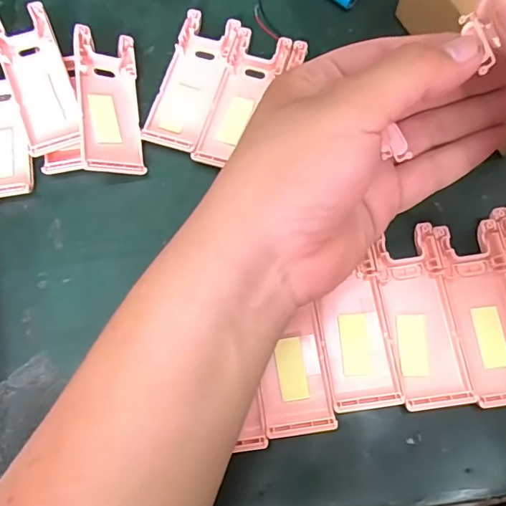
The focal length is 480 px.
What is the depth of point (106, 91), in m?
0.304
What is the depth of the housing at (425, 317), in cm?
27.5
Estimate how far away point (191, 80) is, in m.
0.320
